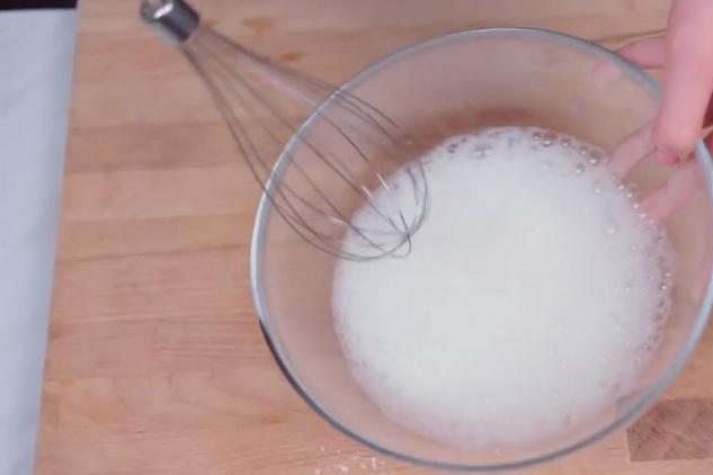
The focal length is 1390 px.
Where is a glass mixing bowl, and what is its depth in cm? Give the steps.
Pixel: (434, 116)
Endpoints: (288, 379), (647, 75)
Size in the image = sqrt((647 - 288)^2 + (379 - 75)^2) = 470 px
Actual size: about 21.5 cm
Depth = focal length * actual size / size in the image = 1390 * 21.5 / 470 = 63.6 cm
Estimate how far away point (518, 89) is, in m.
0.664
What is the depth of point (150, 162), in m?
0.710
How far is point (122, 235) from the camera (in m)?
0.701
